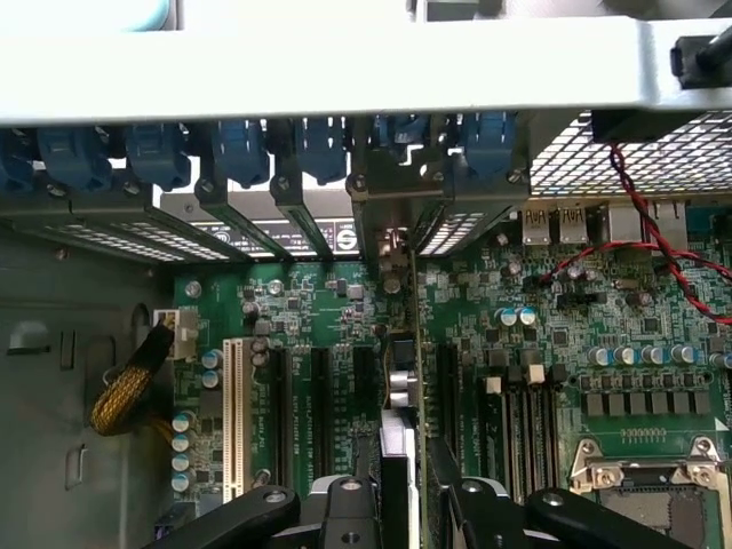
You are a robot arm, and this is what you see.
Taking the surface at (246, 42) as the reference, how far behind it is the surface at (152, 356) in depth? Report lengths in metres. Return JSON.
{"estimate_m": 0.088}
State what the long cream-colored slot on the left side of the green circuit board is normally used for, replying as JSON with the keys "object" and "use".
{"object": "cream-colored expansion slot", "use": "plugging an expansion card into the motherboard"}
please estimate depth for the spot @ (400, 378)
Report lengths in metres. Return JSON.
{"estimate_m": 0.163}
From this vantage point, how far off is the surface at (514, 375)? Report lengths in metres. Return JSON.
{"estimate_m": 0.205}
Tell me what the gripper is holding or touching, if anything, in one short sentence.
The gripper's fingers are around an upright circuit card seen edge-on.
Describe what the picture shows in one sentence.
A black robotic gripper reaches into an open computer case, with a green motherboard, expansion slots, blue plastic clips and several cables in view.
